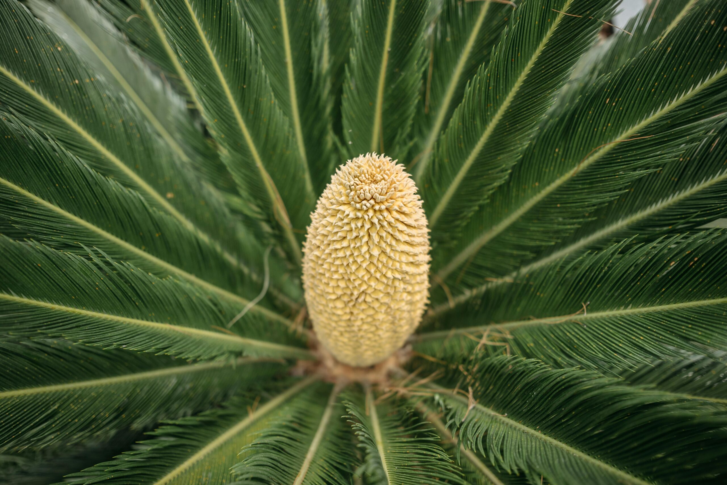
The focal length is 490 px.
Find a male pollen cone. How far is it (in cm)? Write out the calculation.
Pixel: (367, 260)
Opposite edges: (360, 365), (373, 153)
Size in pixels = √((373 - 360)² + (365 - 153)²) = 212 px
Real size ≈ 27.0 cm
Depth = focal length · real size / size in pixels = 490 · 27.0 / 212 = 62.4 cm
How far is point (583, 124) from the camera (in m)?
0.647
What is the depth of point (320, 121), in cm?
79.5
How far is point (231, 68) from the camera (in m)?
0.667
